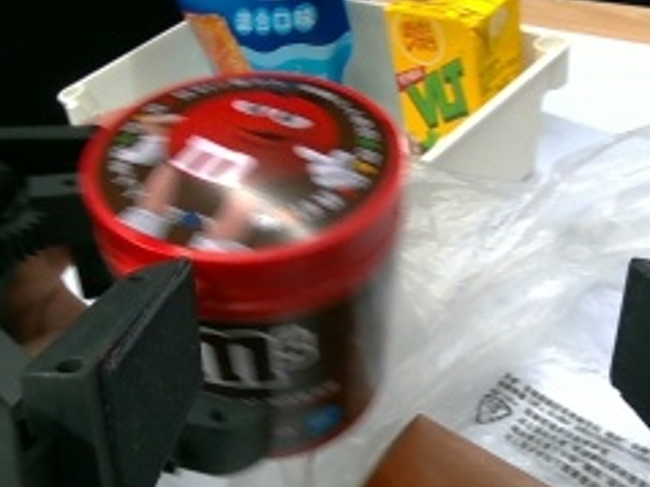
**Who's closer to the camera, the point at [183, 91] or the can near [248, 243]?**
The can near [248, 243]

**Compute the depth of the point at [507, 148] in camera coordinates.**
About 32.4 cm

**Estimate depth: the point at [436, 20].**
About 31.5 cm

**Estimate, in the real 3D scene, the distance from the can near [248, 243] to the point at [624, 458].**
About 20.0 cm

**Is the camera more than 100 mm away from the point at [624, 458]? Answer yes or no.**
Yes

